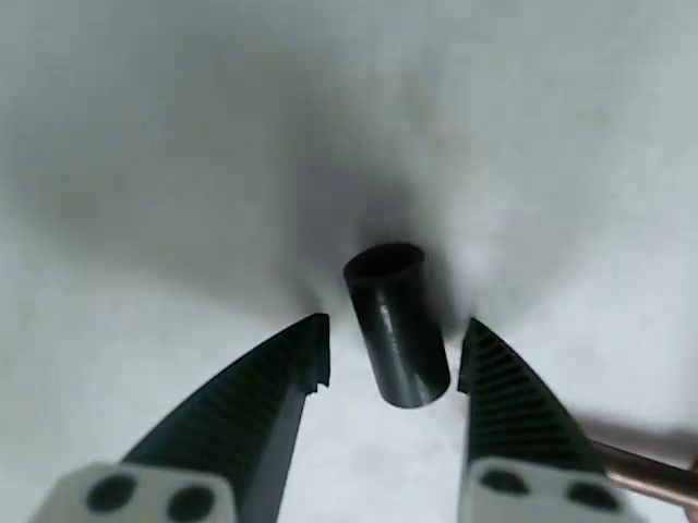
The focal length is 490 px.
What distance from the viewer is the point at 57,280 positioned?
12.1 cm

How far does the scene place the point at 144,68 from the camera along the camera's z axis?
99 mm

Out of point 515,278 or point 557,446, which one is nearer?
point 557,446

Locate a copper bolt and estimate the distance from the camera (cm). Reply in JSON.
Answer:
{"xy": [644, 475], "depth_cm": 13.0}

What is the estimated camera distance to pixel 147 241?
0.117m

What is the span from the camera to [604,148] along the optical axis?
0.105 m

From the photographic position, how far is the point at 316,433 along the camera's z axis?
14.3 centimetres

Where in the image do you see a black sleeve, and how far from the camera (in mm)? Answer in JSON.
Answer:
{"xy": [397, 324], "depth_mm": 108}

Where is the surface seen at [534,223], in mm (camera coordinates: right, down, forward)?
(40, -9, 113)

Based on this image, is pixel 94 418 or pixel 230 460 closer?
pixel 230 460

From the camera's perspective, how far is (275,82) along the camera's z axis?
0.099 meters

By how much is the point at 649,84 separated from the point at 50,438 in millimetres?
180

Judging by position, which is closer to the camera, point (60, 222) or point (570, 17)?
point (570, 17)

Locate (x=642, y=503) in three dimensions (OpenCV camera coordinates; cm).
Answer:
(8.5, 7.2, 14.7)

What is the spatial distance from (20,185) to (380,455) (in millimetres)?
117

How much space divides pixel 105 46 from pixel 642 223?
0.398ft

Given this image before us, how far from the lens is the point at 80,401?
13.9 cm

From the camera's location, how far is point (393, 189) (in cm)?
10.9

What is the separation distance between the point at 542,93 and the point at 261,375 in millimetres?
82
